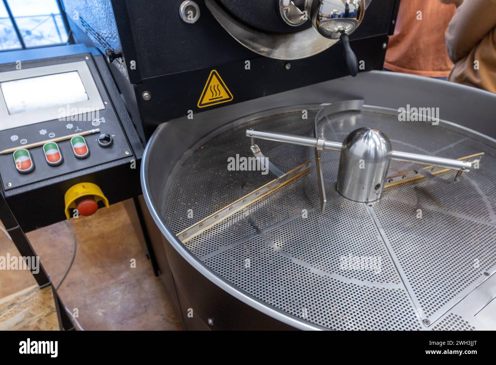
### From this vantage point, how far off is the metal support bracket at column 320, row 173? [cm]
115.2 cm.

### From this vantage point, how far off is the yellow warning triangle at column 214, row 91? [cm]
125.6 cm.

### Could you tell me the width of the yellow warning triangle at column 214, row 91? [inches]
3.2 in.

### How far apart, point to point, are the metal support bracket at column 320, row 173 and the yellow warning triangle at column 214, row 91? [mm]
350 mm.

